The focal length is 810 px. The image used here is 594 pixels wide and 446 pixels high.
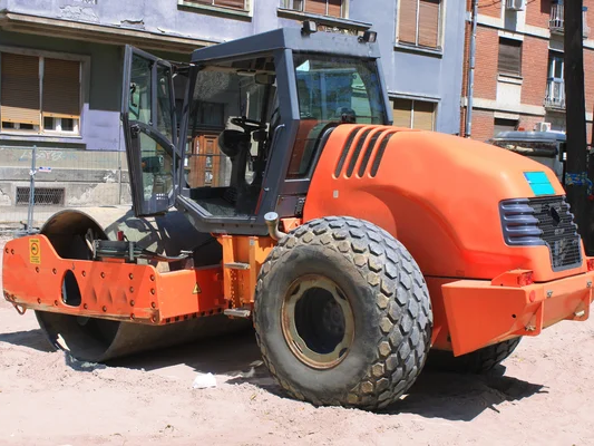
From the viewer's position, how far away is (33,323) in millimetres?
8627

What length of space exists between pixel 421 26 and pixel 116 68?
9881 millimetres

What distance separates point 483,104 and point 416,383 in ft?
73.1

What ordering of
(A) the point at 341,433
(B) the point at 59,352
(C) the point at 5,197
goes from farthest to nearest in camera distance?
1. (C) the point at 5,197
2. (B) the point at 59,352
3. (A) the point at 341,433

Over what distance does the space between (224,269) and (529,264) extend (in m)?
2.42

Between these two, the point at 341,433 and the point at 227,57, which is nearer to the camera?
the point at 341,433

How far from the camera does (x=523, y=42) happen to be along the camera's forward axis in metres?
29.1

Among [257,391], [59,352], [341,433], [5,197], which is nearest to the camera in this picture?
[341,433]

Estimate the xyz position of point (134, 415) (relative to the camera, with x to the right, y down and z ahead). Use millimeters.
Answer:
(-1117, 1320, 5543)

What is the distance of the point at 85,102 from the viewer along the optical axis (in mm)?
18001

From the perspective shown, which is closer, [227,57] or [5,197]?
[227,57]

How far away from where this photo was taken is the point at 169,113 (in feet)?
22.3

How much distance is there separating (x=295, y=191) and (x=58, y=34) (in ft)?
41.3

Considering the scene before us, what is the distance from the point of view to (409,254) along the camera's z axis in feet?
17.7

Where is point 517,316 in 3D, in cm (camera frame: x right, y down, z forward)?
(138, 58, 503)

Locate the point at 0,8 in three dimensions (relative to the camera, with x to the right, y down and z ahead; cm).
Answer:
(-605, -438, 1647)

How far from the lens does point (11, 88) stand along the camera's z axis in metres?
17.2

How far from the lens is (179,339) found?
7457 millimetres

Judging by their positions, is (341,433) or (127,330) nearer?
(341,433)

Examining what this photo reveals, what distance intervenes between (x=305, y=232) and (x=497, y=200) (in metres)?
1.33

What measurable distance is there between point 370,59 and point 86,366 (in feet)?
11.7

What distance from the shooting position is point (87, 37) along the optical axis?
690 inches

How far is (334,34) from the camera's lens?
6.63 meters
